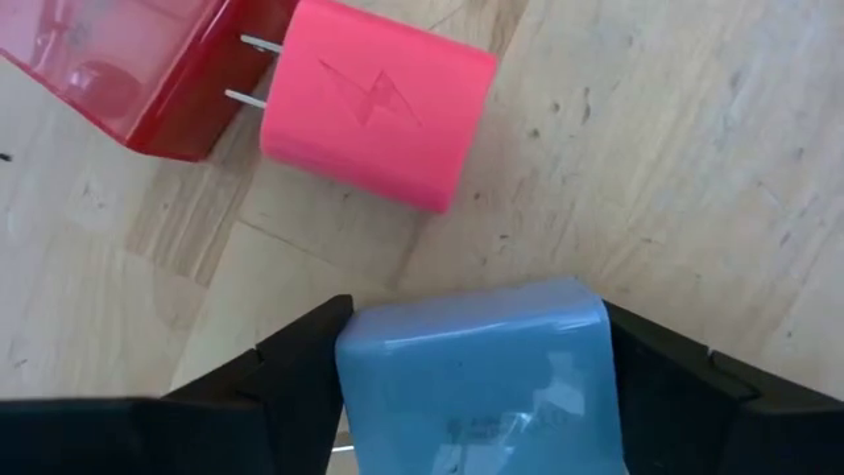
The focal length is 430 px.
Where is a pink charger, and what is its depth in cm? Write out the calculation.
Pixel: (376, 106)
Endpoints: (274, 70), (472, 136)
Apparent size = √((472 - 274)² + (136 - 70)²) = 209 px
True size ≈ 3.7 cm
Distance from the camera = focal length · true size / apparent size = 430 · 3.7 / 209 = 7.6 cm
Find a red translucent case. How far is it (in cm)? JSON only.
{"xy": [133, 60], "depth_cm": 8.1}
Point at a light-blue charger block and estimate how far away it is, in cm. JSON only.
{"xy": [482, 384], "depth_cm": 8.0}
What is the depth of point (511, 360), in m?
0.08
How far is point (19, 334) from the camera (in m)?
0.12
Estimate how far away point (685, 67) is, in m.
0.10
